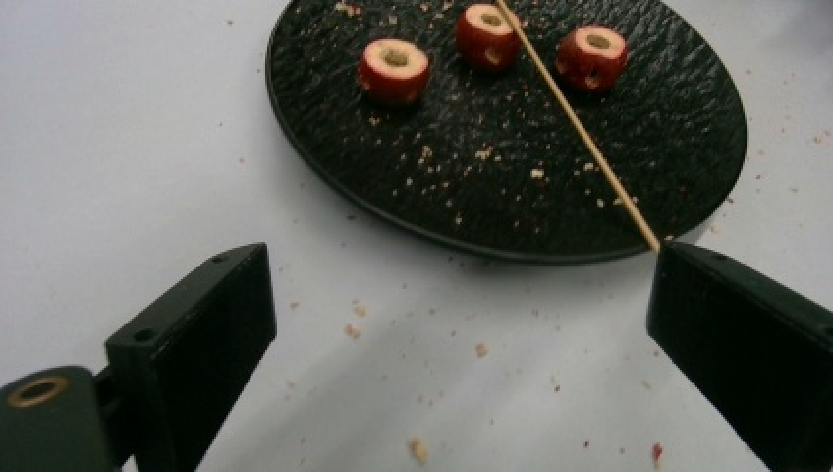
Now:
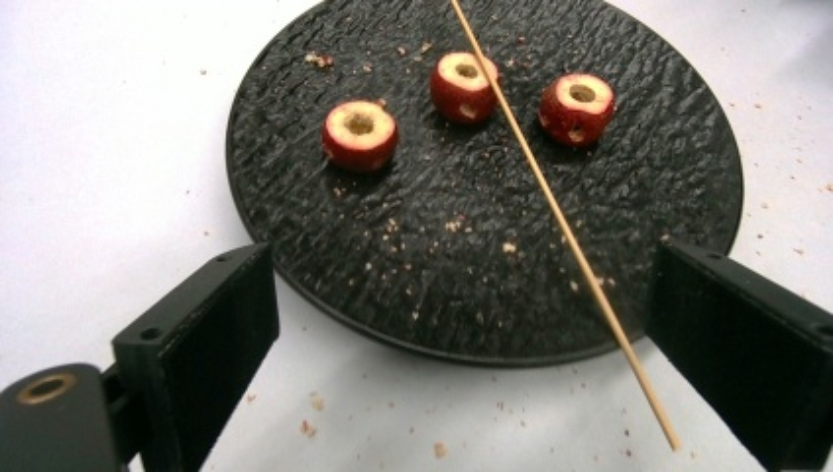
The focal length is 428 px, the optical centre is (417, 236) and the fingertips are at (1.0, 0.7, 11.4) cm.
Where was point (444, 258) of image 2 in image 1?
[477, 180]
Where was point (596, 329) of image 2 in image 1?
[624, 235]
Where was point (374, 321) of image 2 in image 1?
[420, 222]
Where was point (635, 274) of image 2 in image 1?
[655, 194]
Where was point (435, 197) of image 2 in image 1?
[464, 131]
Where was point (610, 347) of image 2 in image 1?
[639, 249]
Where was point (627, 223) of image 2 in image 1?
[643, 155]
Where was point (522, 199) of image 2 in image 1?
[544, 136]
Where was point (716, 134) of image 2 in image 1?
[718, 83]
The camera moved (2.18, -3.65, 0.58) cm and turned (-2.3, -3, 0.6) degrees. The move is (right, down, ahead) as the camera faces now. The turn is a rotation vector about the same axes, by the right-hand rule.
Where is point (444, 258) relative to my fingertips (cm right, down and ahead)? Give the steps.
Same point in image 1: (477, 180)
Lens distortion: small
Without the rotation = (477, 180) rotated by (2.3, 3, -0.6) degrees = (500, 161)
Parallax in y = 161 − 258 = -97 px
Pixels from centre = 161 − 236 = -75 px
Depth = (focal length × move down − pixels from centre × move ahead) ÷ parallax = (428 × (-3.65) − (-75) × 0.58) ÷ (-97) = (-1562.2 − (-43.5)) ÷ (-97) = -1518.7 ÷ (-97) = 15.7 cm
Right of the camera = (x − centre x) × depth ÷ focal length = (444 − 417) × 15.7 ÷ 428 = 1.0 cm
Down from the camera = (y − centre y) × depth ÷ focal length = (258 − 236) × 15.7 ÷ 428 = 0.8 cm
Offset = (right, down, depth) − fingertips = (1.0, 0.8, 15.7) − (1.0, 0.7, 11.4) = (0.0, 0.1, 4.3) cm
Would closing now pinch that exact spot? no
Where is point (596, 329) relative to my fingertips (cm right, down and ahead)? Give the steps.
Same point in image 1: (624, 235)
Lens distortion: small
Without the rotation = (624, 235) rotated by (2.3, 3, -0.6) degrees = (653, 215)
Parallax in y = 215 − 329 = -114 px
Pixels from centre = 215 − 236 = -21 px
Depth = (focal length × move down − pixels from centre × move ahead) ÷ parallax = (428 × (-3.65) − (-21) × 0.58) ÷ (-114) = (-1562.2 − (-12.18)) ÷ (-114) = -1550.02 ÷ (-114) = 13.6 cm
Right of the camera = (x − centre x) × depth ÷ focal length = (596 − 417) × 13.6 ÷ 428 = 5.7 cm
Down from the camera = (y − centre y) × depth ÷ focal length = (329 − 236) × 13.6 ÷ 428 = 3.0 cm
Offset = (right, down, depth) − fingertips = (5.7, 3.0, 13.6) − (1.0, 0.7, 11.4) = (4.7, 2.3, 2.2) cm
Would closing now pinch that exact spot? no
